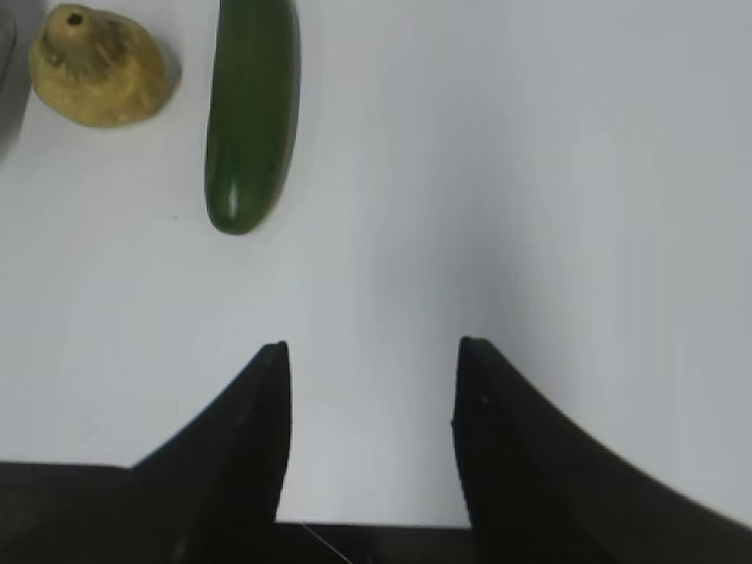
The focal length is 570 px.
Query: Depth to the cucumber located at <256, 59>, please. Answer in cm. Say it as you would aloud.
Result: thirty-four centimetres
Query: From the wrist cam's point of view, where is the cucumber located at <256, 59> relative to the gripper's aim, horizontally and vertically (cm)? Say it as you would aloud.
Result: left six centimetres, up four centimetres
